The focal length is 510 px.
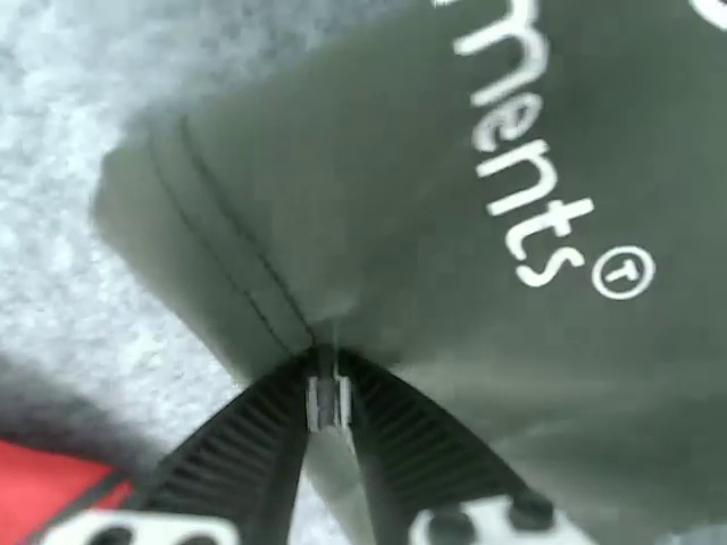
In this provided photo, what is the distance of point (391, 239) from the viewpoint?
10.9 centimetres

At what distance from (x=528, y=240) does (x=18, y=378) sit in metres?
0.126

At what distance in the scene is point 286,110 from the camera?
0.319ft

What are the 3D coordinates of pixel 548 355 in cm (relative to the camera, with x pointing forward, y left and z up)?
(12.4, -4.5, -2.0)

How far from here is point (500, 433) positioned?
0.440 feet

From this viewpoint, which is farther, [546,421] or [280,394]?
[546,421]

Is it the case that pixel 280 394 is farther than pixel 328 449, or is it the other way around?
pixel 328 449

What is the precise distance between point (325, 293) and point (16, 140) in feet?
0.231

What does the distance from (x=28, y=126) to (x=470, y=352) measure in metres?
0.107

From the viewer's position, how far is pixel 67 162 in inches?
4.20

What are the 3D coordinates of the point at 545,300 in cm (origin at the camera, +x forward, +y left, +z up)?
(11.7, -4.2, -0.6)

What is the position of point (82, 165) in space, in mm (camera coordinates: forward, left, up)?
(107, 58, 23)

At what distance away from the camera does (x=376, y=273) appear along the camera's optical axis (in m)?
0.113

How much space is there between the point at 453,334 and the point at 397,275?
0.069ft

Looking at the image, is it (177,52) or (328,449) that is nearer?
(177,52)

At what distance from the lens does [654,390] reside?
128mm

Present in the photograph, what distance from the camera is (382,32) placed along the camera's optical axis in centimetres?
9.3

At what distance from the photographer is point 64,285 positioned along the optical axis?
0.387ft

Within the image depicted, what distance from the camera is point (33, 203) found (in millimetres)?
110
